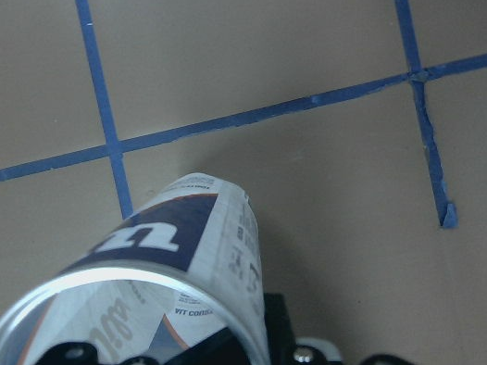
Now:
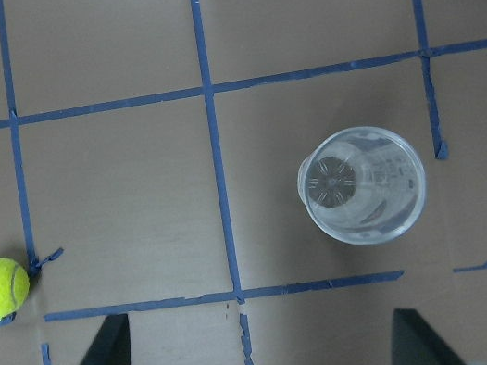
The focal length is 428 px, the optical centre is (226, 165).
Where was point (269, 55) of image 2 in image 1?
[196, 93]
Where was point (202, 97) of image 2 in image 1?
[107, 160]
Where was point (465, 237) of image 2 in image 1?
out of view
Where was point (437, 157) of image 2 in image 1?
[442, 226]
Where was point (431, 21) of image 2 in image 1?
[423, 30]
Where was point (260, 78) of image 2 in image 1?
[186, 127]
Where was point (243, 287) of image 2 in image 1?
out of view
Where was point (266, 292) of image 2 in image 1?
out of view
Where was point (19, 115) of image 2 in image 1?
out of view
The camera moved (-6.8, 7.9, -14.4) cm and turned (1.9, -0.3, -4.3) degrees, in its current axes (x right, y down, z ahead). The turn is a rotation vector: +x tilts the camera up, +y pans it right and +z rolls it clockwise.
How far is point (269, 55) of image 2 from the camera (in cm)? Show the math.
Same point in image 1: (196, 93)
Lens distortion: small
Corrected for the turn = (196, 93) rotated by (-1.9, 0.3, 4.3) degrees = (203, 106)
Shift in x = 203 - 269 = -66 px
Pixels from centre = 203 - 226 = -23 px
Depth = (focal length * move right - pixels from centre * move ahead) / shift = (428 * (-6.8) - (-23) * (-14.4)) / (-66) = (-2910.4 - 331.2) / (-66) = -3241.6 / (-66) = 49.1 cm
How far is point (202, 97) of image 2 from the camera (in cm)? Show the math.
Same point in image 1: (107, 160)
Lens distortion: small
Corrected for the turn = (107, 160) rotated by (-1.9, 0.3, 4.3) degrees = (110, 165)
Shift in x = 110 - 202 = -92 px
Pixels from centre = 110 - 226 = -116 px
Depth = (focal length * move right - pixels from centre * move ahead) / shift = (428 * (-6.8) - (-116) * (-14.4)) / (-92) = (-2910.4 - 1670.4) / (-92) = -4580.8 / (-92) = 49.8 cm
